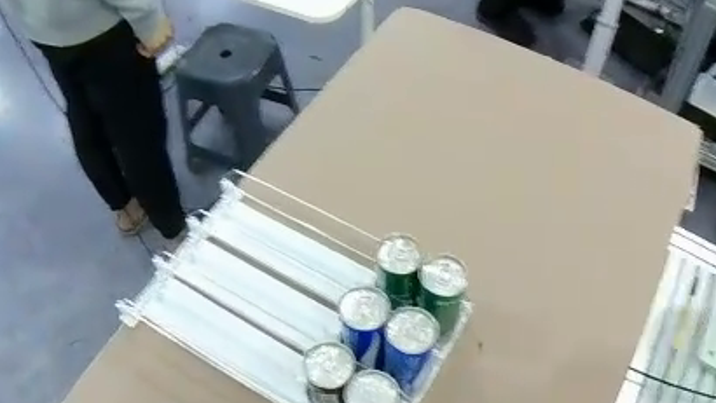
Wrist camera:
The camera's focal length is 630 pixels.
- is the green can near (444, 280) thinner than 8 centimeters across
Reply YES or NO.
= YES
